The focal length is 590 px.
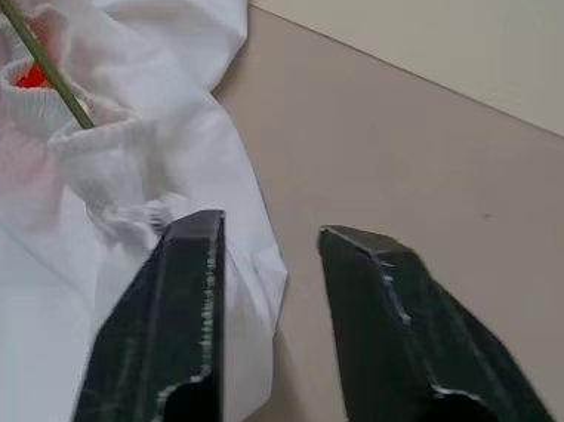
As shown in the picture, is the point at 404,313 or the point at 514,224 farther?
the point at 514,224

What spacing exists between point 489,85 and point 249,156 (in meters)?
0.14

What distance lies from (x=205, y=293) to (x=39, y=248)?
20.9cm

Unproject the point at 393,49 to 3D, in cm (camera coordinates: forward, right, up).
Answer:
(34.2, 6.3, 9.3)

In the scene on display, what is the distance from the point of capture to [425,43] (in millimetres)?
345

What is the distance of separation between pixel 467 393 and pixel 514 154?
0.837 feet

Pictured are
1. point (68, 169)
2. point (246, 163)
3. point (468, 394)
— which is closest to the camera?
point (468, 394)

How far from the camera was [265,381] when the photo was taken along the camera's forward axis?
0.20 metres

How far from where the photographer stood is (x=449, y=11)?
0.37 m

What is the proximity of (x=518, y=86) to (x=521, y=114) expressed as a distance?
2.3cm

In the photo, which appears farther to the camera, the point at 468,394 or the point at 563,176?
the point at 563,176

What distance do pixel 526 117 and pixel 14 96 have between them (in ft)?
0.83

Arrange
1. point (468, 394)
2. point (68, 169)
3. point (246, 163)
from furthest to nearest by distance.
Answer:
point (246, 163) → point (68, 169) → point (468, 394)

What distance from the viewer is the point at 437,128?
30.5cm

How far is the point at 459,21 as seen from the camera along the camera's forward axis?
1.182 ft

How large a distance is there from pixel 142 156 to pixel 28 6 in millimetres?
113

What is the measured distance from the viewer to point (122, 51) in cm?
29.4

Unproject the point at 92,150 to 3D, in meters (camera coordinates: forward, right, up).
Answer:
(0.196, -0.065, 0.021)

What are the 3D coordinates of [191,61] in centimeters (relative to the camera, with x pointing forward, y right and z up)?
(31.8, -5.0, 8.3)

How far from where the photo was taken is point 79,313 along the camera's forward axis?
9.41 inches

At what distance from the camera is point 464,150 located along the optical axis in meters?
0.30

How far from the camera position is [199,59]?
31.9 cm

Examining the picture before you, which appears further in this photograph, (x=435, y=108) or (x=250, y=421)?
(x=435, y=108)
